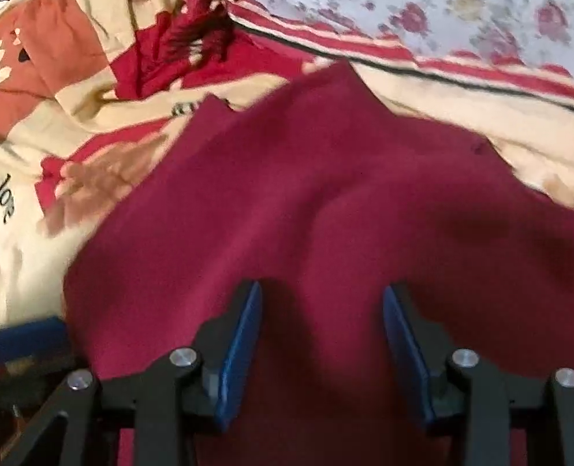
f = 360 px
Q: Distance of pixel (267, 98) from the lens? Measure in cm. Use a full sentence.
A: Along the camera's viewing axis, pixel (267, 98) is 18.0 cm out.
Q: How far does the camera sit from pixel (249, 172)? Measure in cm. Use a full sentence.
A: In this image, the depth of pixel (249, 172) is roughly 16.2 cm.
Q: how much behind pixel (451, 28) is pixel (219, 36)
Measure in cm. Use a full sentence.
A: How much farther pixel (219, 36) is than pixel (451, 28) from the camera: 9.6 cm.
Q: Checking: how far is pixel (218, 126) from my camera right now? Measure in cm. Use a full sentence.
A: As far as I can tell, pixel (218, 126) is 17.8 cm from the camera.
